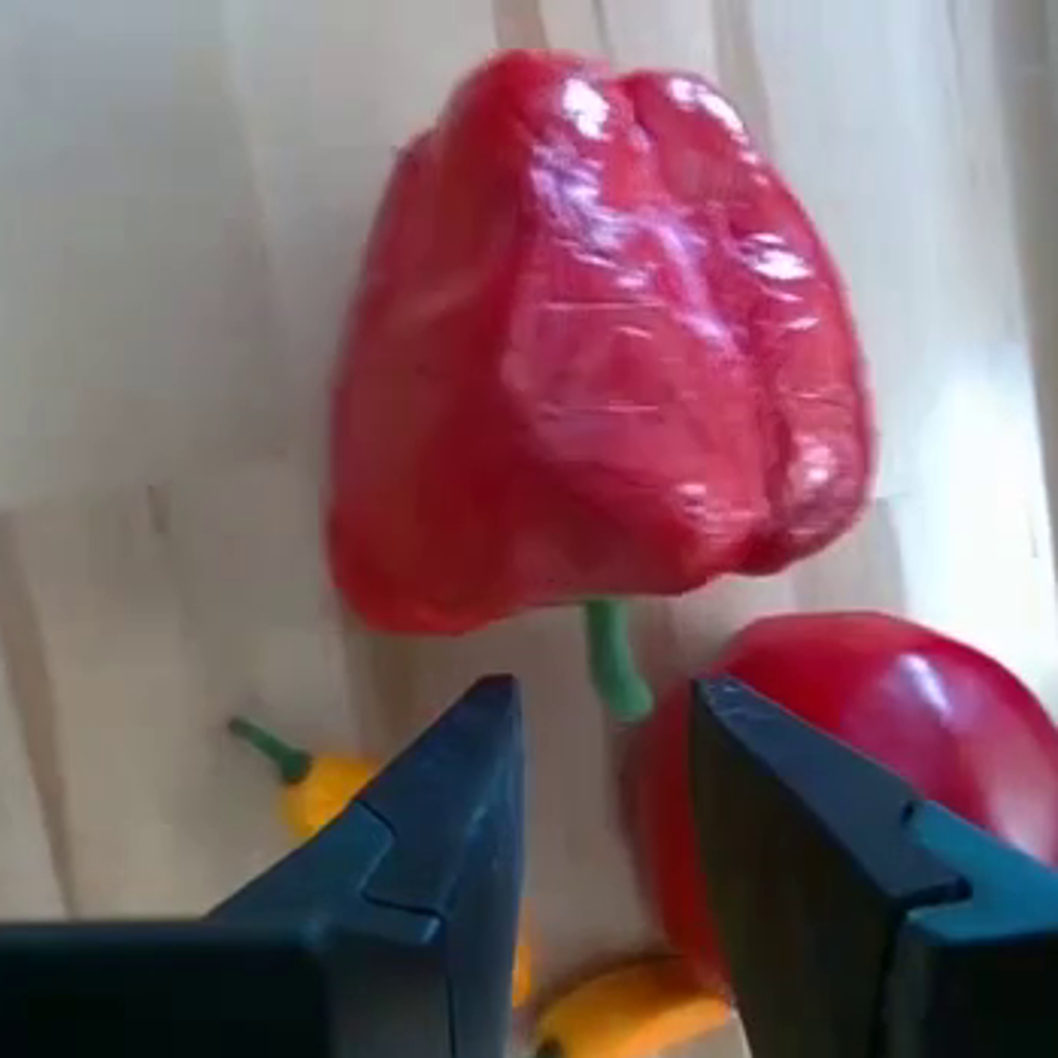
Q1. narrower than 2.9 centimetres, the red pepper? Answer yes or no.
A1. No

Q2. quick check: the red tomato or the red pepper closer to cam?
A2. The red pepper

